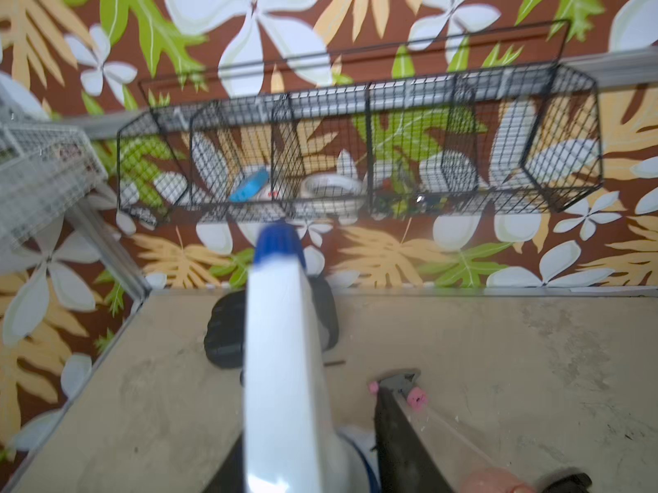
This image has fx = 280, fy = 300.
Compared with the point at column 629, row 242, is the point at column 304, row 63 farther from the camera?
nope
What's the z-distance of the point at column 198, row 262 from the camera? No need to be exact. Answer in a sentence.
The depth of the point at column 198, row 262 is 0.67 meters.
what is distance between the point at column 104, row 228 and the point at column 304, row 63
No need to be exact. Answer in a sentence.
The vector from the point at column 104, row 228 to the point at column 304, row 63 has a length of 0.58 meters.
